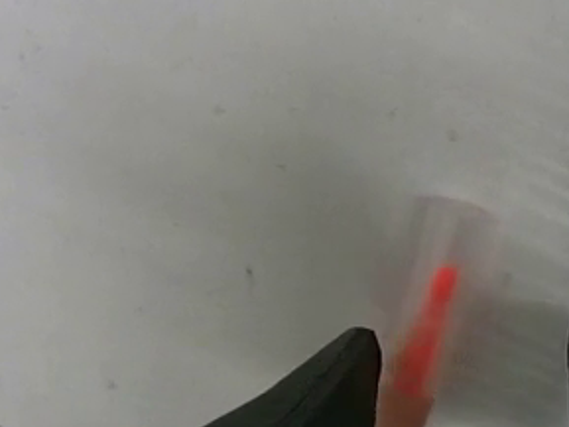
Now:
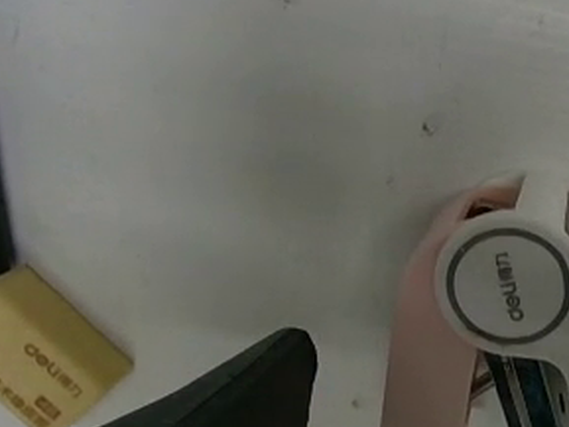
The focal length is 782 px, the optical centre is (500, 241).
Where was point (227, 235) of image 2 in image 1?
out of view
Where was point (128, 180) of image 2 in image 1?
out of view
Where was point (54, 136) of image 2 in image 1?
out of view
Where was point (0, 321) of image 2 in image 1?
out of view
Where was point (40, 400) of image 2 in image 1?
out of view
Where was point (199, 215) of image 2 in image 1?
out of view
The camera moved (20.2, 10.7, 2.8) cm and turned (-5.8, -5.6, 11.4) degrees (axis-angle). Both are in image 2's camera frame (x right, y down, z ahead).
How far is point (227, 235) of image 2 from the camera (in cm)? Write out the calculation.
Match in image 1: out of view, so can't triangulate
Depth ≈ 15.9 cm
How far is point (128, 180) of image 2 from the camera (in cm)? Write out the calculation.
Match in image 1: out of view, so can't triangulate
Depth ≈ 15.6 cm
